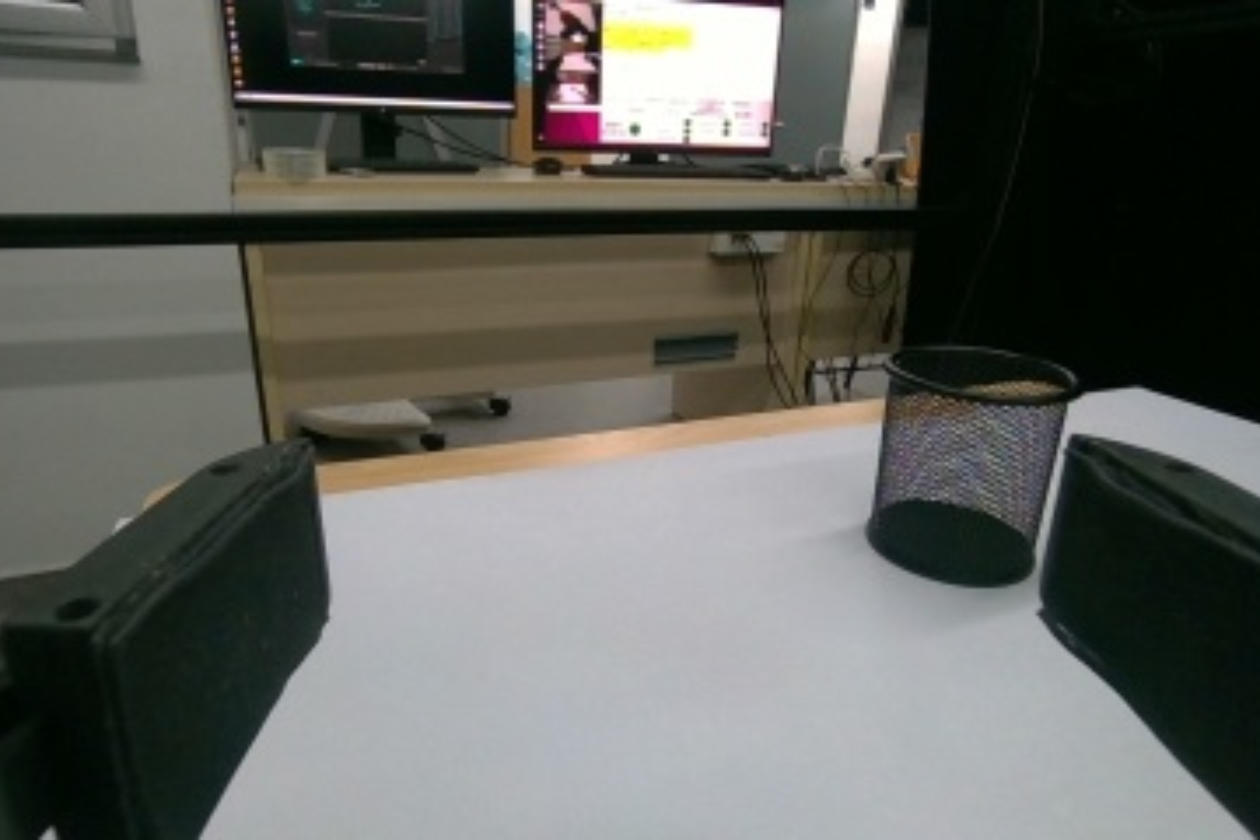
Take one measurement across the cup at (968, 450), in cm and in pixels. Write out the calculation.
True span ≈ 12.2 cm
Opposite edges: (942, 582), (988, 352)
Span in pixels = √((988 - 942)² + (582 - 352)²) = 235 px
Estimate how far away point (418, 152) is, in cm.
200.9
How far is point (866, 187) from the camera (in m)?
1.614
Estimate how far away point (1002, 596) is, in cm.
35.7
